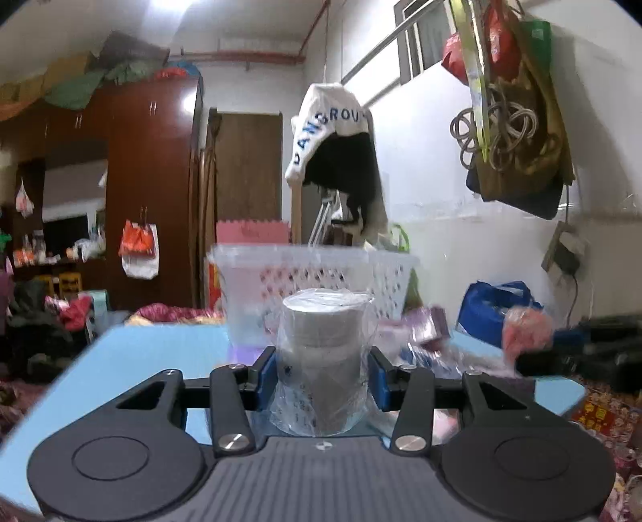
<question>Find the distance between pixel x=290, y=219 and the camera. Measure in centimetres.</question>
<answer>305 cm</answer>
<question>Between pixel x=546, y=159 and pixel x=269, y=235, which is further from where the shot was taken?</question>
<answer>pixel x=269, y=235</answer>
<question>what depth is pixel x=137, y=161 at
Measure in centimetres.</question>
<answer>201 cm</answer>
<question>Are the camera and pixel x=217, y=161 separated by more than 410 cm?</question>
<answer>no</answer>
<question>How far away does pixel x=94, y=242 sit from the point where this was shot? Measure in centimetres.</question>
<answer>210 cm</answer>
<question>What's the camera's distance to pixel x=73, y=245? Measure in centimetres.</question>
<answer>209 cm</answer>
